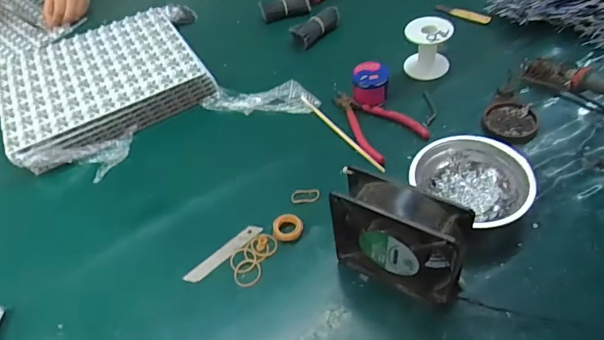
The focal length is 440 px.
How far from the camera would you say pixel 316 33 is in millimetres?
752

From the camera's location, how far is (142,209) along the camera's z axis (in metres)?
0.56

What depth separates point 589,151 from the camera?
54.2 cm

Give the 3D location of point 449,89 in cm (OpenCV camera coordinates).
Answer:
(21.9, -11.9, 65.4)

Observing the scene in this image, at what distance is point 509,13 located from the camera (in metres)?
0.70

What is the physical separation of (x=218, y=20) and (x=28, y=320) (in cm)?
59.4

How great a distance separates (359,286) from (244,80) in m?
0.42

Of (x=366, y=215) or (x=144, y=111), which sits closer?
(x=366, y=215)

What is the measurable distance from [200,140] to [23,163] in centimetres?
23.8

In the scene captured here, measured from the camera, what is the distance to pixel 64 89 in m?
0.67

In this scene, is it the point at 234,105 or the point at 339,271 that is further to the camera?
the point at 234,105

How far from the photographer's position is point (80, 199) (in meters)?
0.60

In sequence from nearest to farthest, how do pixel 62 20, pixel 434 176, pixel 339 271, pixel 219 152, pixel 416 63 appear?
pixel 339 271
pixel 434 176
pixel 219 152
pixel 416 63
pixel 62 20

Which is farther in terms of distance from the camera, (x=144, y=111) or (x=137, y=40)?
(x=137, y=40)

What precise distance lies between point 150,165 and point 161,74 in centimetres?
15.3

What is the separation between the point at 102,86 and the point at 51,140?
11.0cm

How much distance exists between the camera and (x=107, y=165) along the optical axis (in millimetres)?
622

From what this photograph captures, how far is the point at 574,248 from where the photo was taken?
0.47m

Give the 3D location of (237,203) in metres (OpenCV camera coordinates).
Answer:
(-0.081, 0.041, 0.548)

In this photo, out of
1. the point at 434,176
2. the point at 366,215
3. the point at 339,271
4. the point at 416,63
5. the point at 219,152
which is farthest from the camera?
the point at 416,63

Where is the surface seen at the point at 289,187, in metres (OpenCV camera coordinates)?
(-0.016, 0.022, 0.554)

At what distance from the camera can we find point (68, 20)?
86.6 centimetres

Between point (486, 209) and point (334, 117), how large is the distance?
24.2 centimetres
